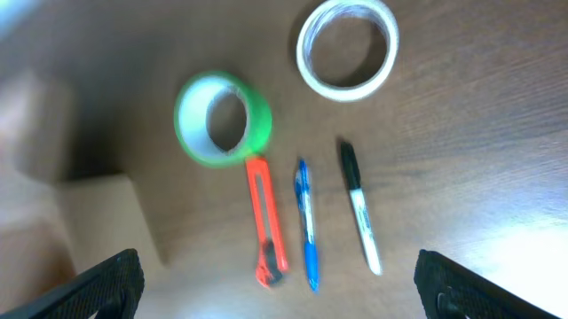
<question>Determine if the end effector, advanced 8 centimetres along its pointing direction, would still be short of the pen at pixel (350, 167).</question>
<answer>yes</answer>
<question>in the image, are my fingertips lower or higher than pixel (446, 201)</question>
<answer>lower</answer>
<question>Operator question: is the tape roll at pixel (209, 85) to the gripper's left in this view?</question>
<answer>yes</answer>
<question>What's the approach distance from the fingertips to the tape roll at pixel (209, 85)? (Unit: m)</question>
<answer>about 0.224 metres</answer>
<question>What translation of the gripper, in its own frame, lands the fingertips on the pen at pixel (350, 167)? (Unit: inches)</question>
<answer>right by 2.7 inches, down by 2.2 inches and forward by 7.4 inches</answer>
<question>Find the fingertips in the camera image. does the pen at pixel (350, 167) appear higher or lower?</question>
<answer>higher</answer>
